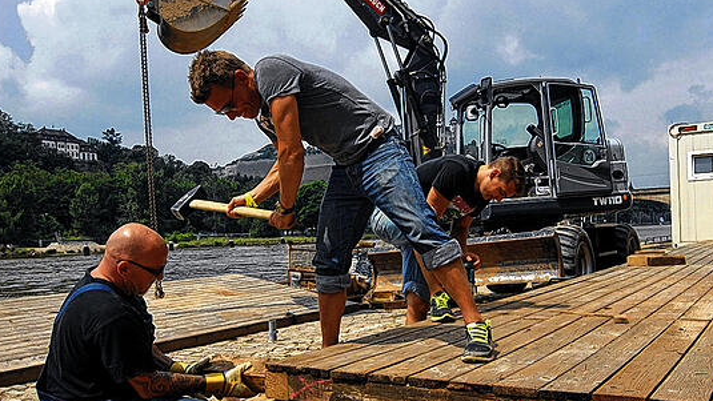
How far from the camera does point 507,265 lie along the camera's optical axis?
8.74m

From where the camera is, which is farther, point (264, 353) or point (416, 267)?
point (264, 353)

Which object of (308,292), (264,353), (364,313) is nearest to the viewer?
(264,353)

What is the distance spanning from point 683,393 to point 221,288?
1000 centimetres

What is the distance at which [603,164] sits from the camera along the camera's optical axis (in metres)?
10.2

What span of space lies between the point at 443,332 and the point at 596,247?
8423mm

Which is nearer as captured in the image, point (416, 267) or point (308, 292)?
point (416, 267)

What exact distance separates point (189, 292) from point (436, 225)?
8.51 meters

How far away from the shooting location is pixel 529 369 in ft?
8.09

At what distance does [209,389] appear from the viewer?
293 centimetres

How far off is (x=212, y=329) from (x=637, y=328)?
14.4 feet

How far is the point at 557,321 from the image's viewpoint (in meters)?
3.65

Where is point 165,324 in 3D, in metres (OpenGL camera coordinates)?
(-1.96, -1.28, -7.30)

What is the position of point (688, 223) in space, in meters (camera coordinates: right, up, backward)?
(7.75, -0.53, -15.70)

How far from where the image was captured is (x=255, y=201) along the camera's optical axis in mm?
3877

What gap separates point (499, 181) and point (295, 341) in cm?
331

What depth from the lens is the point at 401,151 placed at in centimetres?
336

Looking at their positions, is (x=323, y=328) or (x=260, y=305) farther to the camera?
(x=260, y=305)

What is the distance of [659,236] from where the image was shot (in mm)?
23446

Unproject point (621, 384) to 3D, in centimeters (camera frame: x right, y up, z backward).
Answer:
(86, -59, -217)

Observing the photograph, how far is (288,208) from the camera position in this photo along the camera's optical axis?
3426 mm

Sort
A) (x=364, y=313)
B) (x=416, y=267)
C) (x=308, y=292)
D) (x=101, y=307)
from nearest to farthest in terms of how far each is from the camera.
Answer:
(x=101, y=307) < (x=416, y=267) < (x=364, y=313) < (x=308, y=292)

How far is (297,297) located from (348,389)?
754 centimetres
